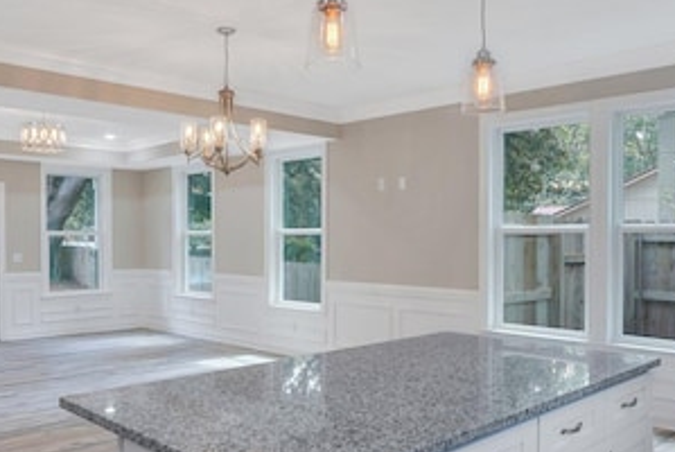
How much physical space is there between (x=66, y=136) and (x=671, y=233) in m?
6.66

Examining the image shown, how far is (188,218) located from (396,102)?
394 cm

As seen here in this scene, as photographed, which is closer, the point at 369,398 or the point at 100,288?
the point at 369,398

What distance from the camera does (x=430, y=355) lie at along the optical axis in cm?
258

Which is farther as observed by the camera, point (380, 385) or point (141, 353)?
point (141, 353)

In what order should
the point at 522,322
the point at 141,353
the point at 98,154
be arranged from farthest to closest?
1. the point at 98,154
2. the point at 141,353
3. the point at 522,322

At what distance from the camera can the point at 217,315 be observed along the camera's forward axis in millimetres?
8296

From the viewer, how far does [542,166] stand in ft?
17.8

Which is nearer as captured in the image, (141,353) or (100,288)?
(141,353)

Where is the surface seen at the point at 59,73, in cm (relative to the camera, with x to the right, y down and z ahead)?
(-200, -109, 469)

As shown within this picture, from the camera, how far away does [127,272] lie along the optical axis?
9.45m

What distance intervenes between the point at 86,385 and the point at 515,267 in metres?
3.86

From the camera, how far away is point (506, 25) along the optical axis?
4.14 meters

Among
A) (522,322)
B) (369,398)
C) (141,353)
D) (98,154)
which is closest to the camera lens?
(369,398)

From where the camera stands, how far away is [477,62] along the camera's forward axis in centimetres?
259

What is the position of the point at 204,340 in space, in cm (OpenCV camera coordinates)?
(-172, 147, 840)

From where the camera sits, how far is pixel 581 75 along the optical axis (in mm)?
5055

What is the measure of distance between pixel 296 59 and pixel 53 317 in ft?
18.8

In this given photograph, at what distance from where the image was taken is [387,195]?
6.39m

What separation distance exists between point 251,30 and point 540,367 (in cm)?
275

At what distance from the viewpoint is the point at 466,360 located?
2.50m

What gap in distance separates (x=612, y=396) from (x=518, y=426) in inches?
26.2

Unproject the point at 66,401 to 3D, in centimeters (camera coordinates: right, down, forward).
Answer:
(-74, 48, 177)
